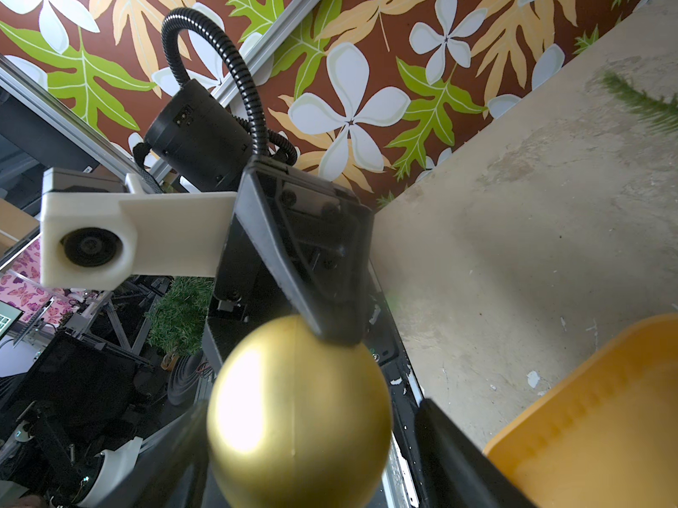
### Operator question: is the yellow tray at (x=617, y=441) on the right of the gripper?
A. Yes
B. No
A

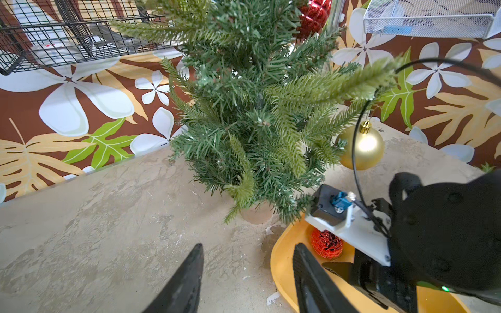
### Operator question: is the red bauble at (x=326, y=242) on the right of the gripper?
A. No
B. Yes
B

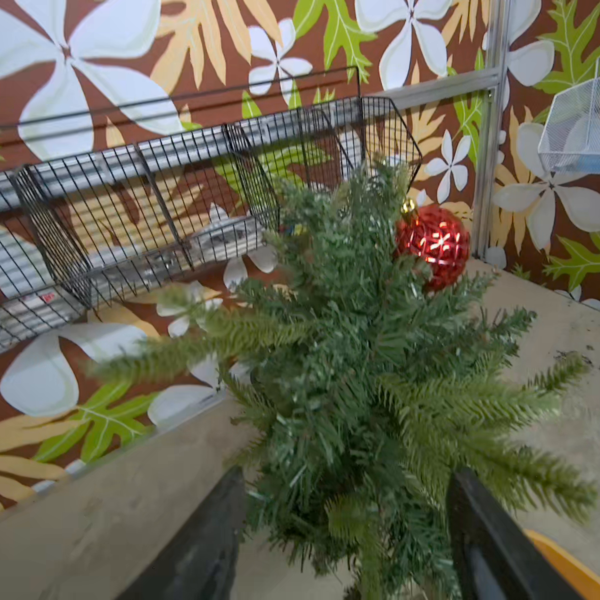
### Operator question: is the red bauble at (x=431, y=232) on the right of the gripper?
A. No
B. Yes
B

